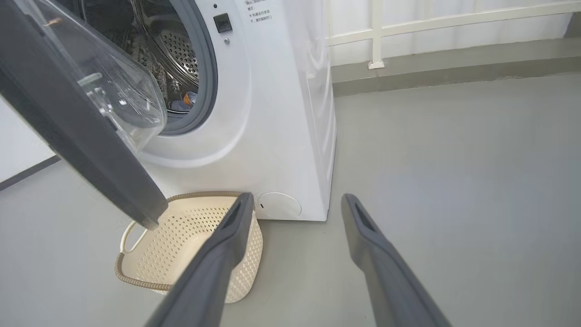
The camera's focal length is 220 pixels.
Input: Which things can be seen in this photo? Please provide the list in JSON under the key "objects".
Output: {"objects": ["white front-loading laundry machine", "open machine door", "metal drum", "cream basket", "white railing", "grey floor", "two dark gripper fingers"]}
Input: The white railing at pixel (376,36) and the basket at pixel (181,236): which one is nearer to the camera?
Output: It's the basket.
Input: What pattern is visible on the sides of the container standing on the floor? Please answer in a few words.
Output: Rows of small perforated holes
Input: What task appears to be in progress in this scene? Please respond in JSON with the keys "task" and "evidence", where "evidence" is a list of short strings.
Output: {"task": "loading or unloading laundry", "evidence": ["the door of the front-loading machine is open", "an empty basket stands on the floor in front of the machine", "a small colourful item is visible inside the drum"]}
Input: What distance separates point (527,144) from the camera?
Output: 54.7 centimetres, roughly.
